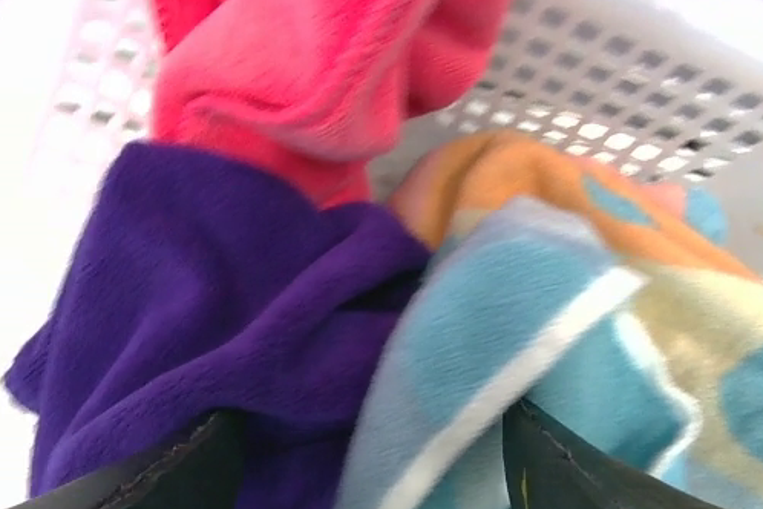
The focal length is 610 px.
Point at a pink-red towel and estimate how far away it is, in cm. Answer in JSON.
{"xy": [296, 68], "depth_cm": 13.3}
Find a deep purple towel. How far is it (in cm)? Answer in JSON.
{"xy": [215, 293], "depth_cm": 16.5}
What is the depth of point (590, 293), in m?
0.126
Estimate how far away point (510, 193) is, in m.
0.206
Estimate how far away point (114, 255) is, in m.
0.168
